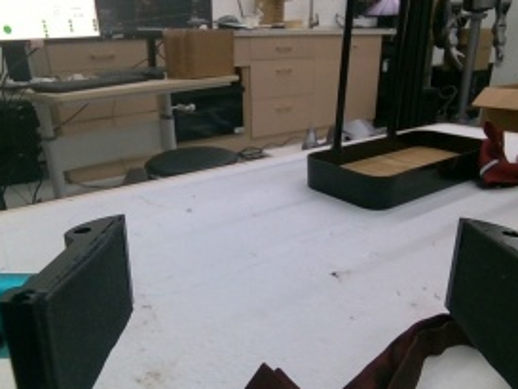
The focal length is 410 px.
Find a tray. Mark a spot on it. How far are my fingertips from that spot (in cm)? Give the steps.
Where the fingertips would meet: pixel (283, 247), depth ~ 11.4 cm
Tray: pixel (431, 167), depth ~ 36.9 cm
Ahead = object depth - fingertip depth = 36.9 - 11.4 = 25.5 cm
Right of the fingertips ~ 15.4 cm
Down from the fingertips ~ -5.4 cm
Distance = sqrt(ahead**2 + right**2 + down**2) = sqrt(25.5**2 + 15.4**2 + (-5.4)**2) = 30.3 cm
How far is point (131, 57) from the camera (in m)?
2.383
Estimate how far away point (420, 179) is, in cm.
36.3
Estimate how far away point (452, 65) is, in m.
3.381
